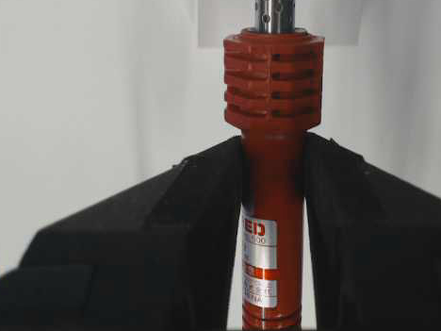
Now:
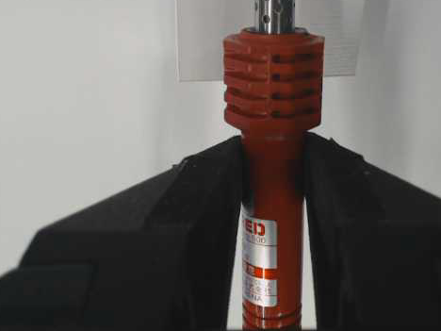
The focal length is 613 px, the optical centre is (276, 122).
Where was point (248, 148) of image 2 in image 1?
on the gripper
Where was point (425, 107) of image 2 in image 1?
[416, 99]
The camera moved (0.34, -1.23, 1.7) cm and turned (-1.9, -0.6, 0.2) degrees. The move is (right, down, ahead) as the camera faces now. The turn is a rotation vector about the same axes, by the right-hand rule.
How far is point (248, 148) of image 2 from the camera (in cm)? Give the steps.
In image 1: it moves with the camera, so can't triangulate
Depth: about 15.4 cm
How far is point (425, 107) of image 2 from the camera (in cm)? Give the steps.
In image 1: (416, 99)
Lens distortion: small
Corrected for the turn = (416, 99) rotated by (1.9, 0.6, -0.2) degrees = (423, 78)
Disparity in y = 78 - 107 = -29 px
Pixels from centre = 78 - 122 = -44 px
Depth = (focal length * move down - pixels from centre * move ahead) / disparity = (613 * (-1.23) - (-44) * 1.7) / (-29) = (-753.99 - (-74.8)) / (-29) = -679.19 / (-29) = 23.4 cm
